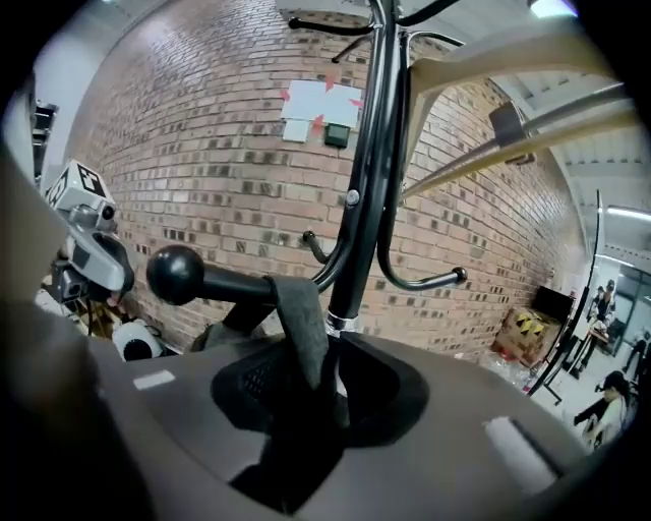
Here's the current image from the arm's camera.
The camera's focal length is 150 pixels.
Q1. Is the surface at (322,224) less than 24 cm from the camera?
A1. No.

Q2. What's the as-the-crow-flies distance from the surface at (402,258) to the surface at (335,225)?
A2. 313 mm.

